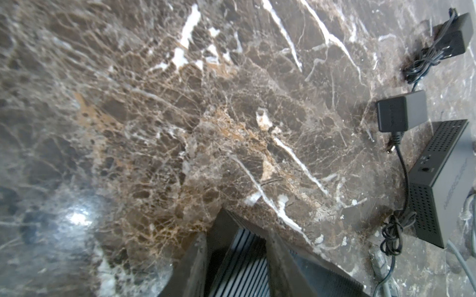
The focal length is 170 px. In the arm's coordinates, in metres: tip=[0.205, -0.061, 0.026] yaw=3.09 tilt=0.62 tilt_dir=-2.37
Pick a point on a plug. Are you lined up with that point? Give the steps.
Plug: at (402, 111)
Spot straight below the gripper: (234, 244)
Error right in the picture ~ 0.189 m
Error up in the picture ~ 0.083 m
Picture right, in the arm's axes = (cos(yaw), sin(yaw)) = (cos(3.09), sin(3.09)) = (-0.999, 0.052)
Picture up, in the arm's axes = (-sin(yaw), cos(yaw)) = (-0.052, -0.999)
Move = error right * picture right + error up * picture up = 0.189 * (-0.999, 0.052) + 0.083 * (-0.052, -0.999) = (-0.193, -0.073) m
Goal = tip + move = (0.205, -0.061) + (-0.193, -0.073) = (0.012, -0.134) m
Length of the move = sqrt((-0.193)**2 + (-0.073)**2) = 0.206 m
Lined up (within 0.02 m)? 0.206 >= 0.02, so no
